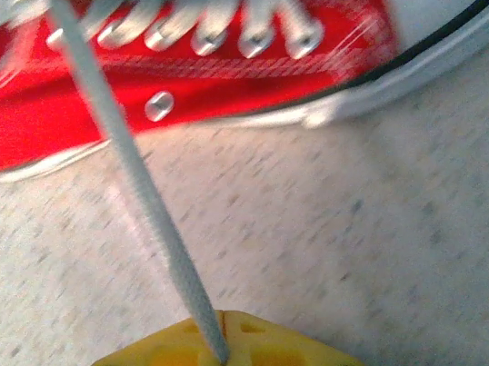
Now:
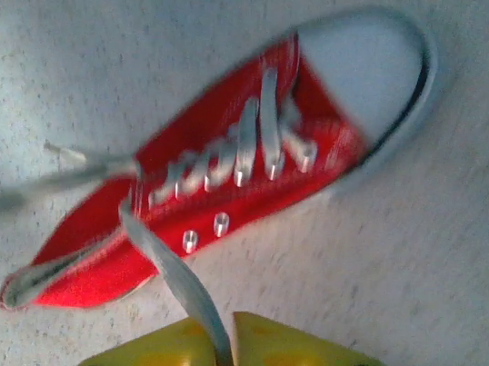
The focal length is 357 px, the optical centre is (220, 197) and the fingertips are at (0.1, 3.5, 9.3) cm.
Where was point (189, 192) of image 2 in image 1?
[121, 40]
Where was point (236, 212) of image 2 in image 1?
[185, 95]
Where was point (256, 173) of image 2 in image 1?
[227, 45]
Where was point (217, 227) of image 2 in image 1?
[153, 109]
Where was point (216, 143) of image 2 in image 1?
out of view
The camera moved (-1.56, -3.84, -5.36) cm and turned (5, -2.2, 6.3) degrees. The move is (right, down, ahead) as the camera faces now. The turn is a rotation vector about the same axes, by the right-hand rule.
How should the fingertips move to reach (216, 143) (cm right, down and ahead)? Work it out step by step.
In image 1: out of view, so can't triangulate
Depth ≈ 17.8 cm
Right of the camera = (x − centre x) × depth / focal length = (216 − 220) × 17.8 / 357 = -0.2 cm
Down from the camera = (y − centre y) × depth / focal length = (143 − 197) × 17.8 / 357 = -2.7 cm
From the fingertips = (right, down, depth) − fingertips = (-0.2, -2.7, 17.8) − (0.1, 3.5, 9.3) = (-0.3, -6.2, 8.5) cm
Between the fingers? no
